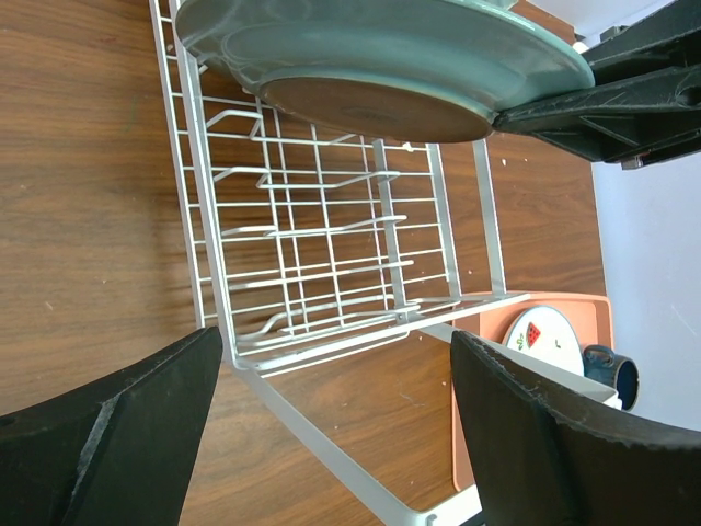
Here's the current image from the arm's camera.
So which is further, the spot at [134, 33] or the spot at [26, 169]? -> The spot at [134, 33]
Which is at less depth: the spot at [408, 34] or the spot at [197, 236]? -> The spot at [408, 34]
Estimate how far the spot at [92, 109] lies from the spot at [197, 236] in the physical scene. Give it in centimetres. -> 11.5 cm
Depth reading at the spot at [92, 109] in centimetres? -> 30.3 cm
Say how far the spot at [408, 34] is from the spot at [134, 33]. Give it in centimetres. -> 26.9 cm
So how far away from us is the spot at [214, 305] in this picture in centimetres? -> 34.3 cm
